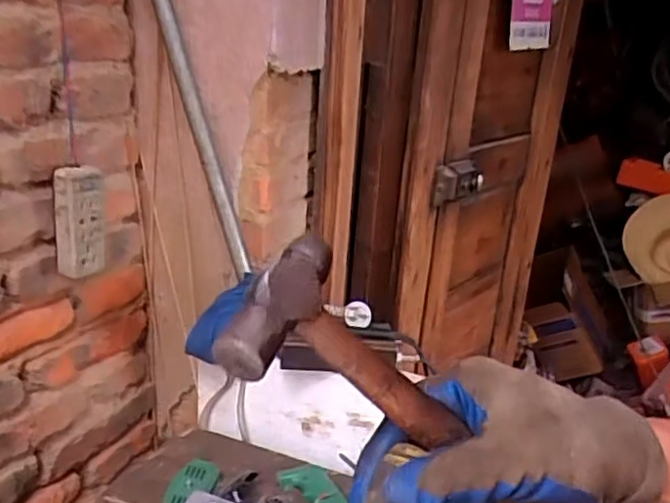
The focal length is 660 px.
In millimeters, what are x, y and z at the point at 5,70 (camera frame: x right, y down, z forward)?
(-368, -198, 789)

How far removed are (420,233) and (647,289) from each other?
1477 mm

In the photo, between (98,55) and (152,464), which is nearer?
(152,464)

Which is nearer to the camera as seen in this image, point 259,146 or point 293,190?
point 259,146

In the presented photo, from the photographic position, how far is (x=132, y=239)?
3.342ft

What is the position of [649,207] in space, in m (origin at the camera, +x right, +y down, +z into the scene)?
(1.097, -0.148, 2.296)

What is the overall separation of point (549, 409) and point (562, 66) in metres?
1.285

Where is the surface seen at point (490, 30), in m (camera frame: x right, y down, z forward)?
(0.267, -0.369, 1.164)

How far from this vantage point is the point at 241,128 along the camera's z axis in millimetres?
951

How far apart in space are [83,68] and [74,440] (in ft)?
1.681

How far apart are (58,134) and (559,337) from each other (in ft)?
5.812

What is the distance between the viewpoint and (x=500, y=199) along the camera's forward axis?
1.404 m

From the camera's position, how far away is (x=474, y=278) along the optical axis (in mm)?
1402

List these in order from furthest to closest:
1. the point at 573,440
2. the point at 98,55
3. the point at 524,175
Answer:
1. the point at 524,175
2. the point at 98,55
3. the point at 573,440

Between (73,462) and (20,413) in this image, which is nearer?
(20,413)

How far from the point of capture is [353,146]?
1111mm

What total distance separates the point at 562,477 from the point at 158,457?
0.640 m

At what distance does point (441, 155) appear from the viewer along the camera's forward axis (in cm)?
112.8

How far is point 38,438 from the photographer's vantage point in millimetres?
887

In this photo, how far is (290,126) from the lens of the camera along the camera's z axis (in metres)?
1.030

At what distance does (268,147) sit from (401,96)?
0.319 m

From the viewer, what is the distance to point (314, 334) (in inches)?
11.28

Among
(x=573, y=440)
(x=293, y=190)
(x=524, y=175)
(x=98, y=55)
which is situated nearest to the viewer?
(x=573, y=440)
